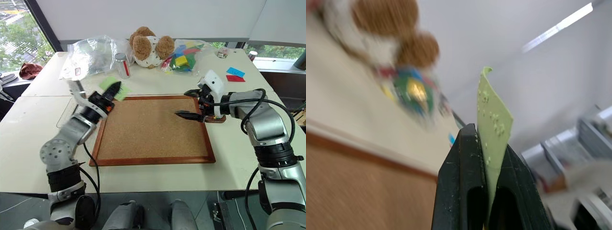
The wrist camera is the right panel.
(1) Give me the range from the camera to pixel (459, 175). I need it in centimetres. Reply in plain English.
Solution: Measured from the camera, pixel (459, 175) is 6.3 cm away.
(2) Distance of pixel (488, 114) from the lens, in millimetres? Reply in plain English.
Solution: In camera coordinates, pixel (488, 114) has a depth of 71 mm.
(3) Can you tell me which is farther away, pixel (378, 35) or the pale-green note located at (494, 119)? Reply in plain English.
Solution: For pixel (378, 35) versus the pale-green note located at (494, 119), the deeper object is pixel (378, 35).
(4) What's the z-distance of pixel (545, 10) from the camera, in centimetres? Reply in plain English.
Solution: Pixel (545, 10) has a depth from the camera of 84.8 cm.
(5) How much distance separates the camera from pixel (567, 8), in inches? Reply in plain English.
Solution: Pixel (567, 8) is at a depth of 34.6 in.
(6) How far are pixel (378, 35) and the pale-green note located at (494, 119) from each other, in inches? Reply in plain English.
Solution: Measured in 3D, the distance from pixel (378, 35) to the pale-green note located at (494, 119) is 11.7 in.
